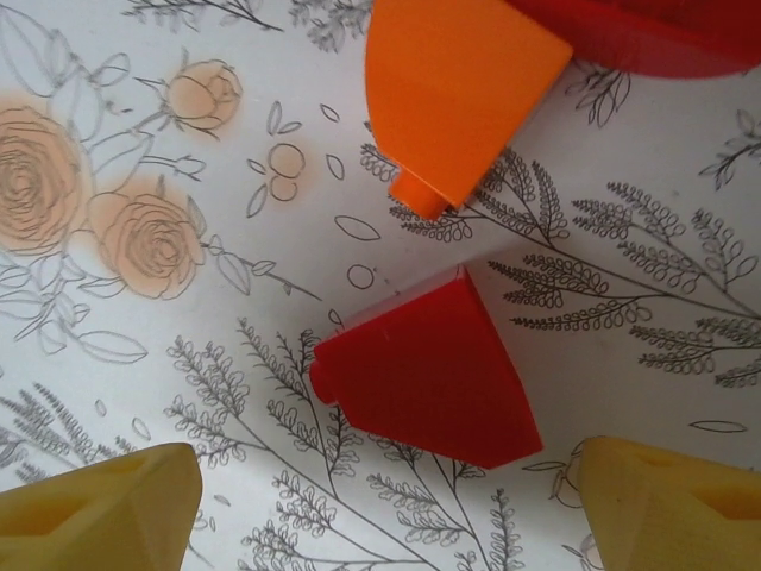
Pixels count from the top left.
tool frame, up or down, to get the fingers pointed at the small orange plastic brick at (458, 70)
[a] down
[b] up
b
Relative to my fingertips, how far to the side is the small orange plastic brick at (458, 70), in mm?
Right: 10 mm.
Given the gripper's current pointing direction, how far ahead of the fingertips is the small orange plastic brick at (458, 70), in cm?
0.8 cm.
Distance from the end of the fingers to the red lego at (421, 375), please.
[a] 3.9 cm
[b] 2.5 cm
b
